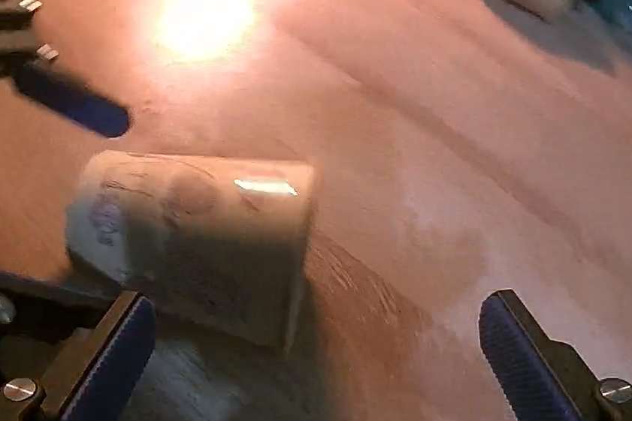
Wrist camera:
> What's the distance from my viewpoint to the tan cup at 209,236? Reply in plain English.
It's roughly 14 cm from the lens.
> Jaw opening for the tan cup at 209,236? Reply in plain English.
5 cm
